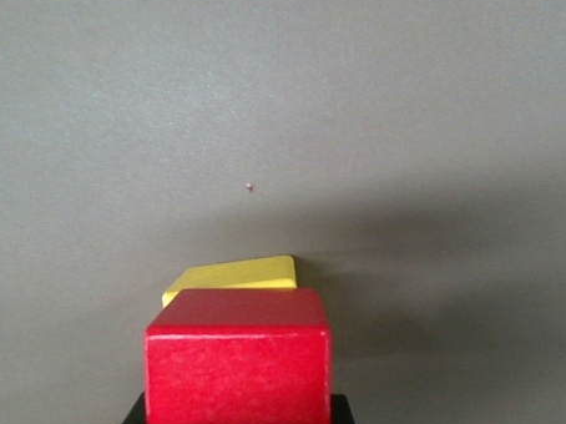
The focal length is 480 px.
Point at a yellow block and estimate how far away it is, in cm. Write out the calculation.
Position in the image: (231, 274)
Edges: (168, 288), (296, 270)
Apparent size = sqrt((296 - 168)**2 + (288 - 270)**2) = 129 px
Physical size ~ 5.2 cm
Depth = focal length * physical size / apparent size = 480 * 5.2 / 129 = 19.3 cm
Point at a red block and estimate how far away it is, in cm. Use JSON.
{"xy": [239, 394], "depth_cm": 12.9}
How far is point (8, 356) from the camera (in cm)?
23.4
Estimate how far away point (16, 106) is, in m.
0.21
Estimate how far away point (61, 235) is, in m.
0.22
